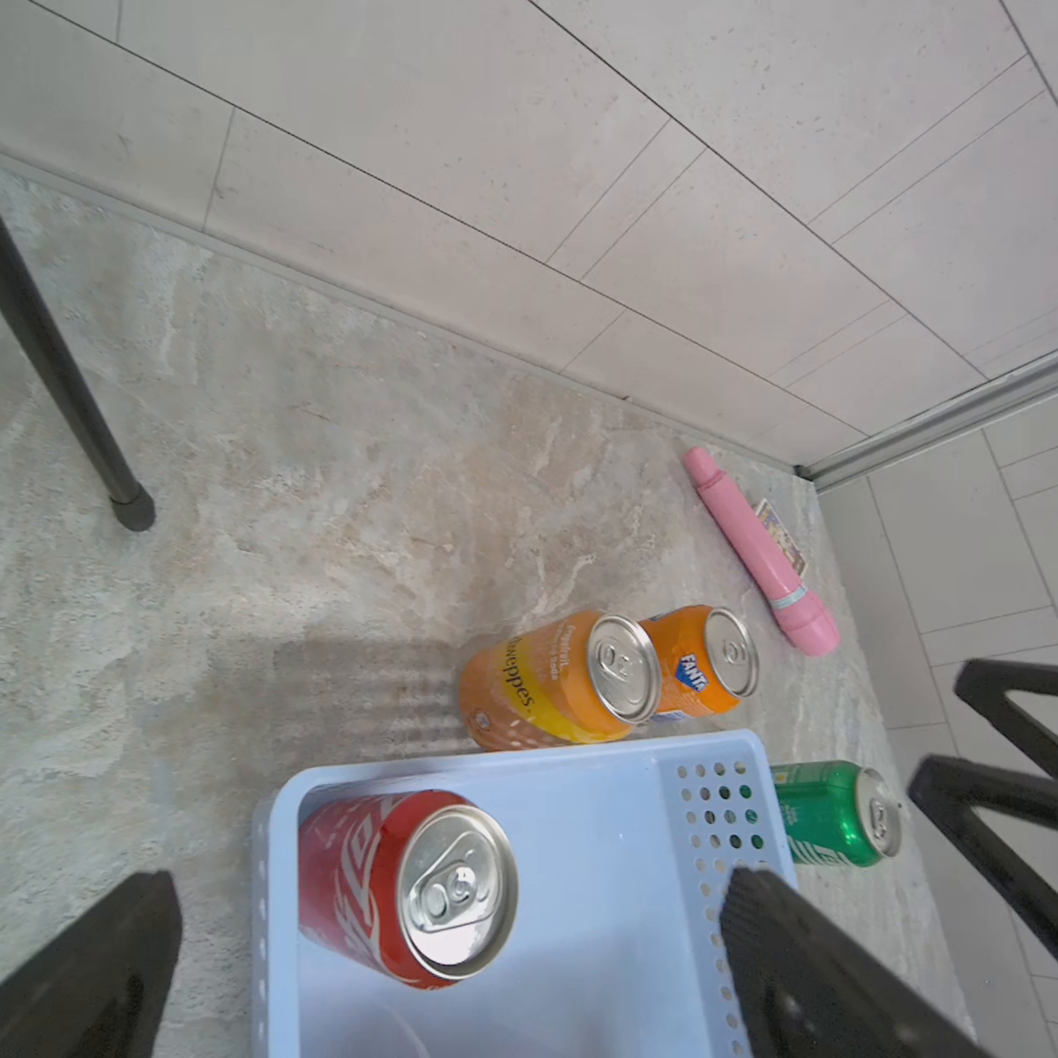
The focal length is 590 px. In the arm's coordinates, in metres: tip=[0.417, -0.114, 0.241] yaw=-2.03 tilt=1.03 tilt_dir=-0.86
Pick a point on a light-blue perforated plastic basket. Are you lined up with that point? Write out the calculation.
Light-blue perforated plastic basket: at (611, 979)
Going straight down, the gripper lands at: (180, 867)
Gap right in the picture ≈ 0.263 m
Gap up in the picture ≈ -0.063 m
Picture right, in the arm's axes = (cos(yaw), sin(yaw)) = (cos(-2.03), sin(-2.03)) = (-0.443, -0.896)
Picture up, in the arm's axes = (-sin(yaw), cos(yaw)) = (0.896, -0.443)
Move = gap right · picture right + gap up · picture up = 0.263 · (-0.443, -0.896) + (-0.063) · (0.896, -0.443) = (-0.173, -0.208) m
Goal = tip + move = (0.417, -0.114) + (-0.173, -0.208) = (0.244, -0.322) m
Length of the move = √((-0.173)² + (-0.208)²) = 0.271 m
Lined up (within 0.02 m)? 0.271 ≥ 0.02, so no
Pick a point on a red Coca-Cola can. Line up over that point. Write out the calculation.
Red Coca-Cola can: at (405, 861)
Going straight down, the gripper lands at: (180, 867)
Gap right in the picture ≈ 0.053 m
Gap up in the picture ≈ 0.003 m
Picture right, in the arm's axes = (cos(yaw), sin(yaw)) = (cos(-2.03), sin(-2.03)) = (-0.443, -0.896)
Picture up, in the arm's axes = (-sin(yaw), cos(yaw)) = (0.896, -0.443)
Move = gap right · picture right + gap up · picture up = 0.053 · (-0.443, -0.896) + 0.003 · (0.896, -0.443) = (-0.021, -0.049) m
Goal = tip + move = (0.417, -0.114) + (-0.021, -0.049) = (0.396, -0.163) m
Length of the move = √((-0.021)² + (-0.049)²) = 0.053 m
Lined up already (within 0.02 m)? 0.053 ≥ 0.02, so no
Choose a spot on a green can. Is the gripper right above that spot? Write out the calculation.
Green can: at (840, 806)
Going straight down, the gripper lands at: (180, 867)
Gap right in the picture ≈ 0.377 m
Gap up in the picture ≈ 0.029 m
Picture right, in the arm's axes = (cos(yaw), sin(yaw)) = (cos(-2.03), sin(-2.03)) = (-0.443, -0.896)
Picture up, in the arm's axes = (-sin(yaw), cos(yaw)) = (0.896, -0.443)
Move = gap right · picture right + gap up · picture up = 0.377 · (-0.443, -0.896) + 0.029 · (0.896, -0.443) = (-0.141, -0.351) m
Goal = tip + move = (0.417, -0.114) + (-0.141, -0.351) = (0.276, -0.465) m
Length of the move = √((-0.141)² + (-0.351)²) = 0.378 m
Lined up (within 0.02 m)? 0.378 ≥ 0.02, so no
